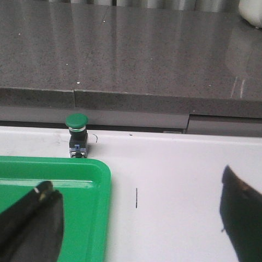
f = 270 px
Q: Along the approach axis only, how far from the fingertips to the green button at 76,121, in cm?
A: About 32.8 cm
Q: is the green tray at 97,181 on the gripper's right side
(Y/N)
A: N
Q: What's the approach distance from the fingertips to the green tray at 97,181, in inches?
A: About 10.9 in
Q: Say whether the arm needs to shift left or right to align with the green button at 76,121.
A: Left
